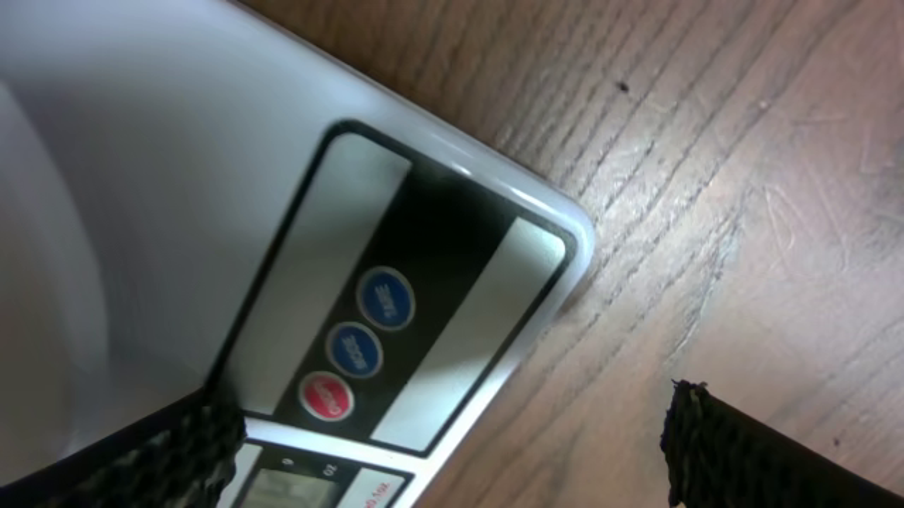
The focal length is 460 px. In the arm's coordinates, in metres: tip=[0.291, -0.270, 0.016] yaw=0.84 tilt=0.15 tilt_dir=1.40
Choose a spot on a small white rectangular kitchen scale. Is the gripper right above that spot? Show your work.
Small white rectangular kitchen scale: pixel (168, 168)
Where the gripper would land: (444, 385)
Gap right in the picture: about -0.046 m
Gap up in the picture: about 0.051 m
Picture right, in the arm's axes = (cos(yaw), sin(yaw)) = (cos(0.84), sin(0.84)) = (0.667, 0.745)
Picture up, in the arm's axes = (-sin(yaw), cos(yaw)) = (-0.745, 0.667)
Move = gap right * picture right + gap up * picture up = -0.046 * (0.667, 0.745) + 0.051 * (-0.745, 0.667) = (-0.069, 0.000) m
Goal = tip + move = (0.291, -0.270) + (-0.069, 0.000) = (0.222, -0.270) m
Distance to move = sqrt((-0.069)^2 + 0.000^2) = 0.069 m
Lined up (within 0.02 m)? 0.069 >= 0.02, so no
